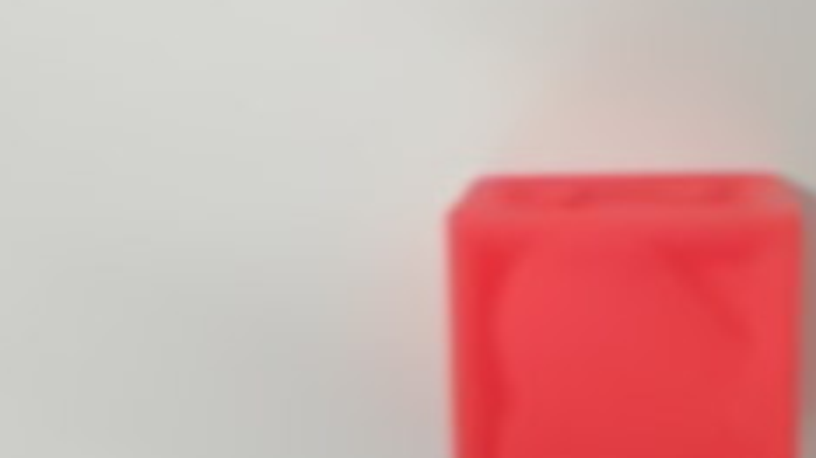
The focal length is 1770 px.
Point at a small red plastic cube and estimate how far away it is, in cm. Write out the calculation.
Location: (625, 305)
Opposite edges: (457, 360), (796, 360)
Apparent size = 796 - 457 = 339 px
Actual size ≈ 5.2 cm
Distance from the camera = focal length × actual size / apparent size = 1770 × 5.2 / 339 = 27.2 cm
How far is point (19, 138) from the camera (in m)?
0.312
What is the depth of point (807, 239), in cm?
31.6
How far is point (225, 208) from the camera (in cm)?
31.6
